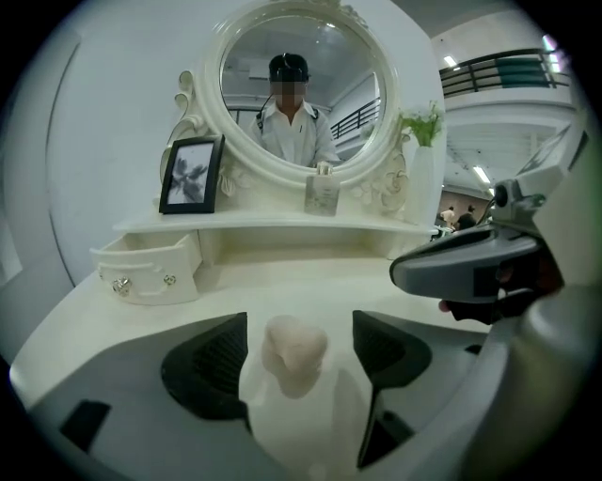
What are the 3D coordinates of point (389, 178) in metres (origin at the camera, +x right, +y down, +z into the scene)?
(0.252, -0.181, 0.341)

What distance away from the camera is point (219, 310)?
14.8 cm

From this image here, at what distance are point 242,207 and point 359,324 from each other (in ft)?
1.002

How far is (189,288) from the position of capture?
0.477 feet

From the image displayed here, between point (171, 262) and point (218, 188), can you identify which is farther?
point (218, 188)

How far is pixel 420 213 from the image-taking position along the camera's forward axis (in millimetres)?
324

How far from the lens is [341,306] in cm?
17.6

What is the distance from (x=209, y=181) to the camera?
0.210 m

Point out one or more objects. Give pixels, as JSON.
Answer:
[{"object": "beige makeup sponge", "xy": [294, 349]}, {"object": "big oval mirror", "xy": [301, 85]}]

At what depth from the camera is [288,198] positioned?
12.26 inches

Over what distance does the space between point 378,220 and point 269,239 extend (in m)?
0.262

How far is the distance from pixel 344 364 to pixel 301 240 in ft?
0.910

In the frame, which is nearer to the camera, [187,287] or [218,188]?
[187,287]

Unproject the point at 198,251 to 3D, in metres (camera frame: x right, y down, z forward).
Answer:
(-0.166, 0.014, 0.203)

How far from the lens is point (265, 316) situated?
152mm

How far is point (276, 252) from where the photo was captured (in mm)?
306

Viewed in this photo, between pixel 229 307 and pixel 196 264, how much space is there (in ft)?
0.306
